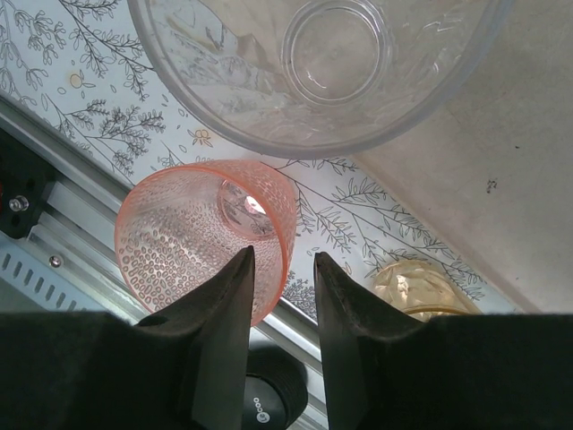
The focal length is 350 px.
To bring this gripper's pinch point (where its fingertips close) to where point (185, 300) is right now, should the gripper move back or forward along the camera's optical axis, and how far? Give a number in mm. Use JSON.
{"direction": "back", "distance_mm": 58}

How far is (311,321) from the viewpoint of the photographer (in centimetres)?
25.9

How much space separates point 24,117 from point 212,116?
246mm

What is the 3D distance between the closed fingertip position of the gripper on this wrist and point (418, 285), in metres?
0.08

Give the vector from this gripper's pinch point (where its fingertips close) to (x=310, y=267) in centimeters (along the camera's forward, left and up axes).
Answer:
(9.7, -1.7, -1.8)

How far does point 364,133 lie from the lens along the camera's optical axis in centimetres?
8.1

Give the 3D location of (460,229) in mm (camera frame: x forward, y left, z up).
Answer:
(218, -107, -10)

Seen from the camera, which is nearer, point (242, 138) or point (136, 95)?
point (242, 138)

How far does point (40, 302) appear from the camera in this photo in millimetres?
300

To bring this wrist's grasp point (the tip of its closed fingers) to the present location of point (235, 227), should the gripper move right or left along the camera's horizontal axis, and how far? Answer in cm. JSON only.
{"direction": "left", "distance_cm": 3.5}

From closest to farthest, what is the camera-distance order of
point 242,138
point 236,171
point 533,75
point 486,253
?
point 242,138 < point 236,171 < point 533,75 < point 486,253

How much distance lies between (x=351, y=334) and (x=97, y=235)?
0.26 metres

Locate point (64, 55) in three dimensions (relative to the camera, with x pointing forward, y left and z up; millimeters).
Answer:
(235, 151, 106)

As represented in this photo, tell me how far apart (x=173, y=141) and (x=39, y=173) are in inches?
4.17

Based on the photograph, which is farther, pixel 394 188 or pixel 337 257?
pixel 337 257

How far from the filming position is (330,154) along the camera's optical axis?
0.274ft

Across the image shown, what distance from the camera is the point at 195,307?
8.6 centimetres

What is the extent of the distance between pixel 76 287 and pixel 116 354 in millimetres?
300

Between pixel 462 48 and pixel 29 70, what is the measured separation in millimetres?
282

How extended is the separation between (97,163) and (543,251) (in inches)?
11.92

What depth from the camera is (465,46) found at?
0.244 feet

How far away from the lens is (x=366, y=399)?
61 millimetres

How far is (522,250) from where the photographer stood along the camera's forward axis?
0.704 ft

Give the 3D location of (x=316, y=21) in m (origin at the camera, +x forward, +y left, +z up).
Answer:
(0.199, -0.016, 0.109)

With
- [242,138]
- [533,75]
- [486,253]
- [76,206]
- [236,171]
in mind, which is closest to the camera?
[242,138]

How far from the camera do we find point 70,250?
0.28m
